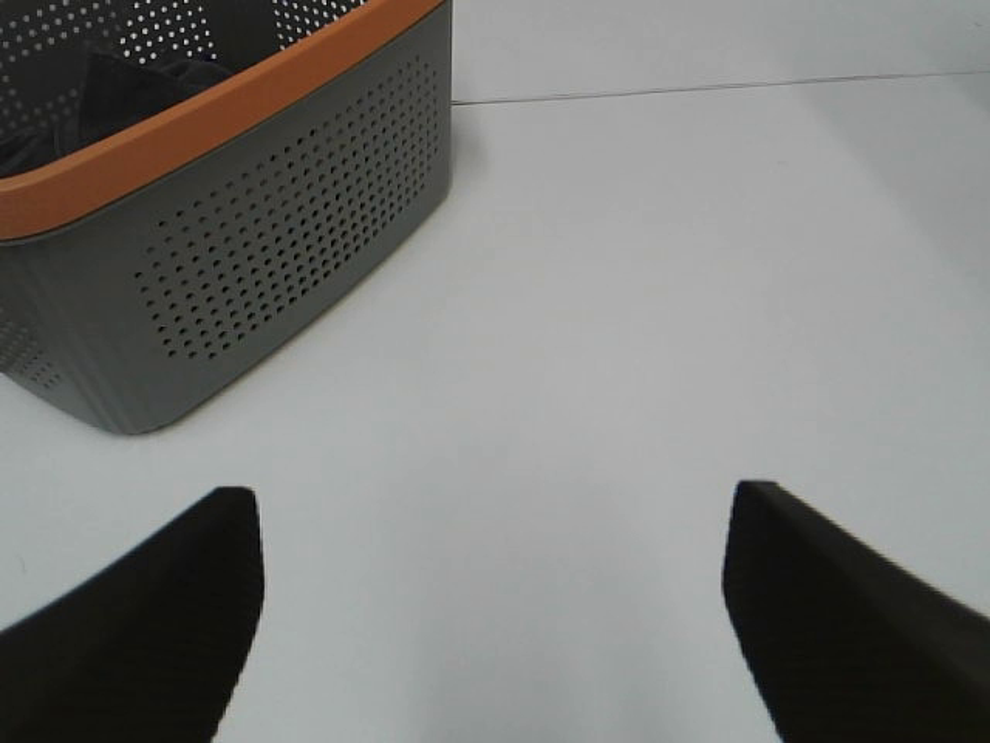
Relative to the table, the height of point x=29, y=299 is one hundred twenty-nine millimetres.
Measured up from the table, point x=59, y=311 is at one hundred twenty millimetres.
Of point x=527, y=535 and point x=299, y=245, point x=299, y=245 is higher.
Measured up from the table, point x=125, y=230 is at one hundred fifty-one millimetres.
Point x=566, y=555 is zero millimetres above the table.
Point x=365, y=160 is ninety-nine millimetres above the table.
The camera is three hundred eighty-seven millimetres above the table.
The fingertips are two hundred seventy-six millimetres off the table.
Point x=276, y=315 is thirty-six millimetres above the table.
